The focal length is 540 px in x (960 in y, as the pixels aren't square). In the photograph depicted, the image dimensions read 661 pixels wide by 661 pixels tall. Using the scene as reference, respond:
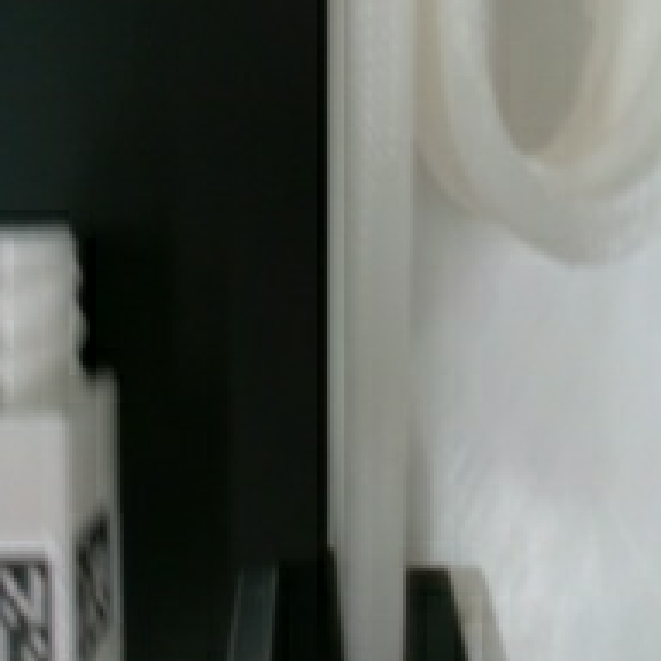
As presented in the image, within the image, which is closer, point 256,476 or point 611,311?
point 611,311

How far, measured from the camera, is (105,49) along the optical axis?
0.15 m

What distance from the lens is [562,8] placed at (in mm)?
128

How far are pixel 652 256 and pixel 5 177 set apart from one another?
176 mm

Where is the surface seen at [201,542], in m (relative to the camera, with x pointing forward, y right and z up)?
(0.165, -0.039, -0.036)

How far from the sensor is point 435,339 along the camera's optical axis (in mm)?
135

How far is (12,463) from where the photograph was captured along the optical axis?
130 millimetres

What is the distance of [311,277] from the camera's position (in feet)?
0.52

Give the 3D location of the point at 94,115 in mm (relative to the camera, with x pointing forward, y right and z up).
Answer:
(156, -68, 35)

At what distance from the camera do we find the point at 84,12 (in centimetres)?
15.4

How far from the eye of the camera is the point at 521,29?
12.8 cm

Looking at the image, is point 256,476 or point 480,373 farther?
point 256,476

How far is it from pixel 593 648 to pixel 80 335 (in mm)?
148

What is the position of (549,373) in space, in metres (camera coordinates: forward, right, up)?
(0.137, 0.055, -0.006)

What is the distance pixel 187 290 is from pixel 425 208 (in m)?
0.07

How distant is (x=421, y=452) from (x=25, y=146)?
12.3 cm

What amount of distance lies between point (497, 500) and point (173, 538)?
0.309 ft

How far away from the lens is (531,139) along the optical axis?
0.426 ft

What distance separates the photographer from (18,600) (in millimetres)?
132
